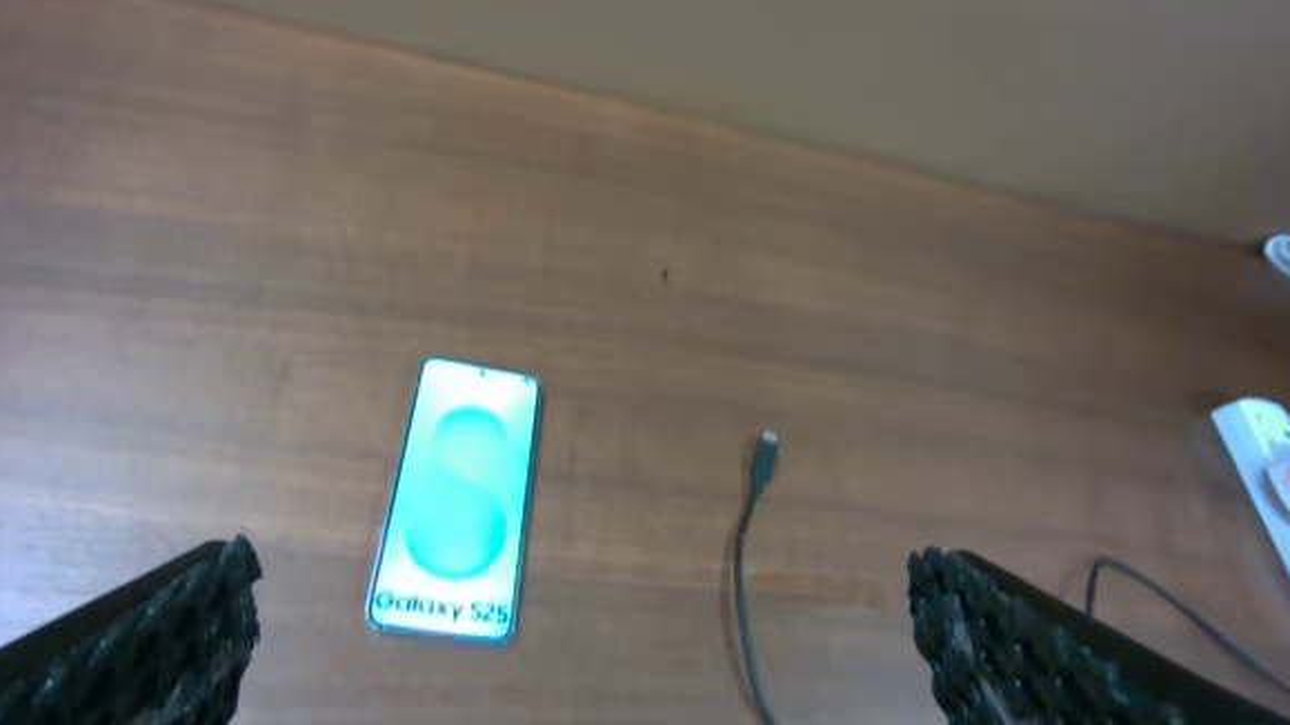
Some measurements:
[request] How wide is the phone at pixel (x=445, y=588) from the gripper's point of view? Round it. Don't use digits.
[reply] Seven centimetres.
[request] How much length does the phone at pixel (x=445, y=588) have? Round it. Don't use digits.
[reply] Fourteen centimetres.
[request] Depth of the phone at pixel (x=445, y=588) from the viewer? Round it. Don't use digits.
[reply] Thirty-five centimetres.
